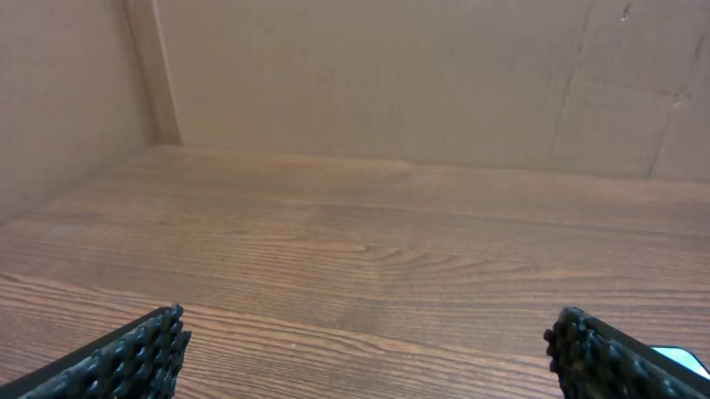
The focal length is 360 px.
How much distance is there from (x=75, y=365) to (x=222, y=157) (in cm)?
61.9

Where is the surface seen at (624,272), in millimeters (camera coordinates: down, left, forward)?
(73, -273, 363)

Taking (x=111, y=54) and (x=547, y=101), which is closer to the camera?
(x=547, y=101)

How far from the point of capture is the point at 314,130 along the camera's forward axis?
0.634 metres

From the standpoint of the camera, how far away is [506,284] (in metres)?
0.352

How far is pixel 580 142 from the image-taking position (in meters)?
0.552

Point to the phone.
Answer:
[682,359]

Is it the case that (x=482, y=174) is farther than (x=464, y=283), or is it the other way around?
(x=482, y=174)

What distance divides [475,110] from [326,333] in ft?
1.378

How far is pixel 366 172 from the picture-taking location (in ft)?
1.909

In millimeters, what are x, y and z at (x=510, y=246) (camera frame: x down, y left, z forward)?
(52, -174, 404)

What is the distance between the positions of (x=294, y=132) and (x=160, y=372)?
587 mm

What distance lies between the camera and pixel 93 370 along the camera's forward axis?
0.212ft

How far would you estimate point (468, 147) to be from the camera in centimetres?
59.2

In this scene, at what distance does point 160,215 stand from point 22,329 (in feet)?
0.628

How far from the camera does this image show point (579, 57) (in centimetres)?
50.3

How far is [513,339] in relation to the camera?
294 millimetres

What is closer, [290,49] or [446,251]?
[446,251]
